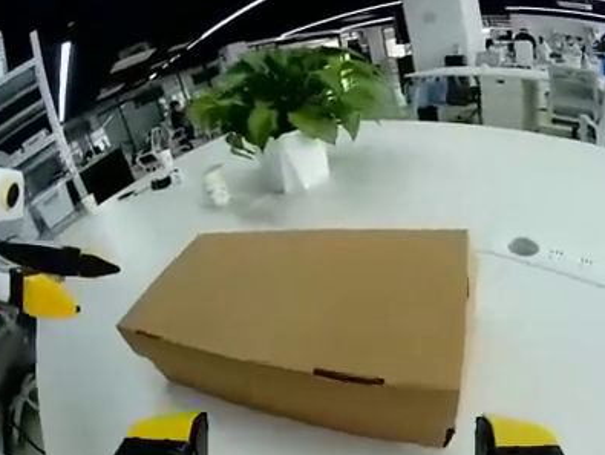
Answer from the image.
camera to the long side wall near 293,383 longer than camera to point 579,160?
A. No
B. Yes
A
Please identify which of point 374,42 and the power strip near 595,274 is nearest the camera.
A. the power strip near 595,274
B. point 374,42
A
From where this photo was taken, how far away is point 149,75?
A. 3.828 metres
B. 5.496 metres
B
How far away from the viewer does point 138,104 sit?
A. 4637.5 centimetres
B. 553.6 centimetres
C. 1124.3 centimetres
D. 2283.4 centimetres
B
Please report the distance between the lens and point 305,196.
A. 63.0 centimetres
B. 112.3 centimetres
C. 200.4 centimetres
A
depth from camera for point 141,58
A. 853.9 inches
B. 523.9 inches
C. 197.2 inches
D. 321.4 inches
C
